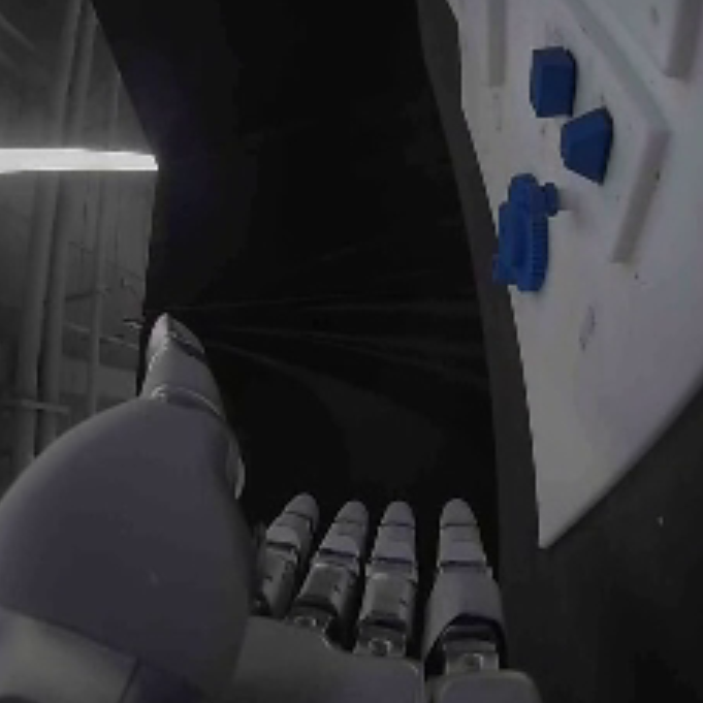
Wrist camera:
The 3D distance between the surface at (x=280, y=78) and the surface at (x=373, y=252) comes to 0.62 meters.
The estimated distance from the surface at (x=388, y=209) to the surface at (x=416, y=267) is 0.19 meters.
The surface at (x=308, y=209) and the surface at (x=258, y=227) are 0.17 meters apart.
